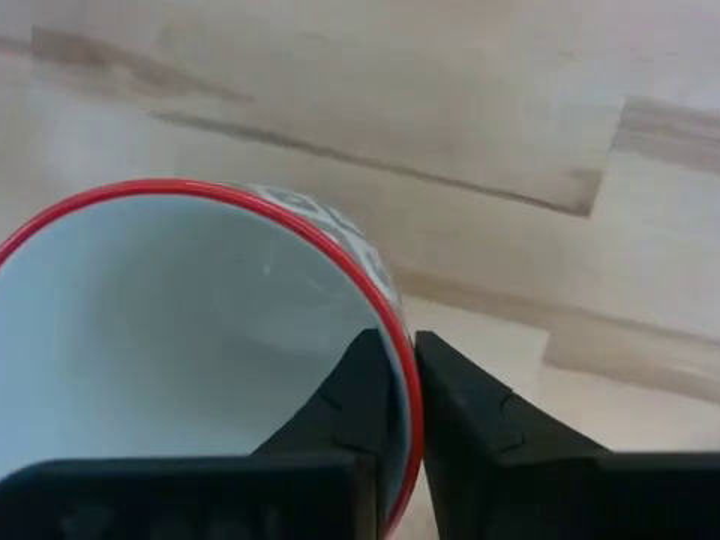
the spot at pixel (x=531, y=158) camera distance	18 cm
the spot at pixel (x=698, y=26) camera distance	16 cm
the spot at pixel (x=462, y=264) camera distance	19 cm
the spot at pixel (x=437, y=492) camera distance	8 cm
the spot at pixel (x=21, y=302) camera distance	10 cm
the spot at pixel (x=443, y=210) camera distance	19 cm
